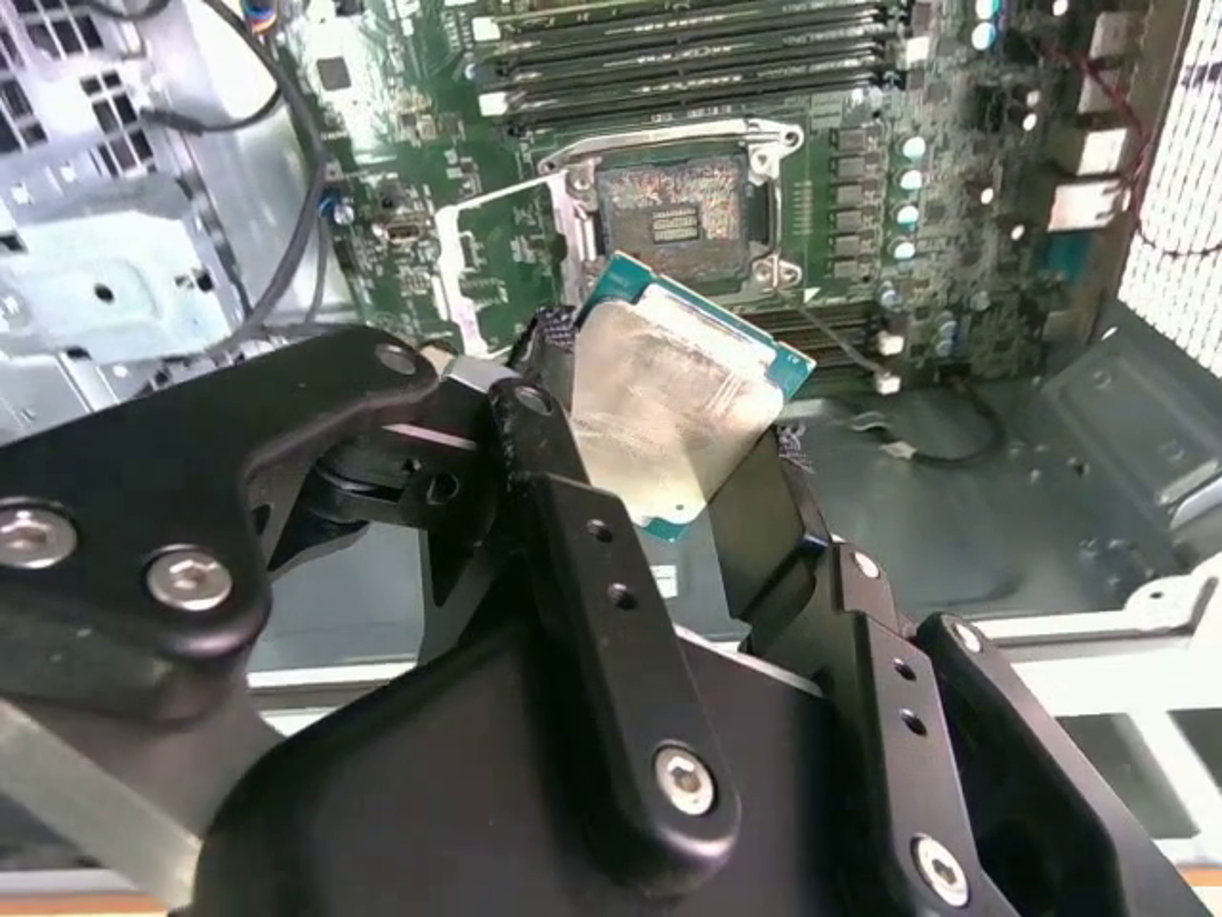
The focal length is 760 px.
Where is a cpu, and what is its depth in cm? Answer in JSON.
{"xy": [669, 409], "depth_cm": 14.6}
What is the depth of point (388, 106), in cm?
28.5
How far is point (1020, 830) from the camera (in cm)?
9.0
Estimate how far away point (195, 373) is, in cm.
31.9
